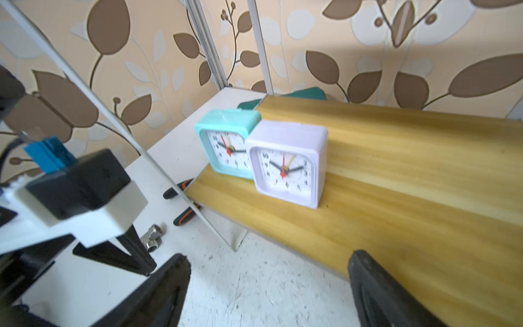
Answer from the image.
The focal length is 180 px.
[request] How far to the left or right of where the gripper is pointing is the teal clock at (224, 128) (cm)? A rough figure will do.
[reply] left: 4 centimetres
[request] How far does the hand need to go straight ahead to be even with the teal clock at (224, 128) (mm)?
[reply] ~96 millimetres
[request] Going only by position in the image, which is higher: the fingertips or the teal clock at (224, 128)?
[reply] the teal clock at (224, 128)
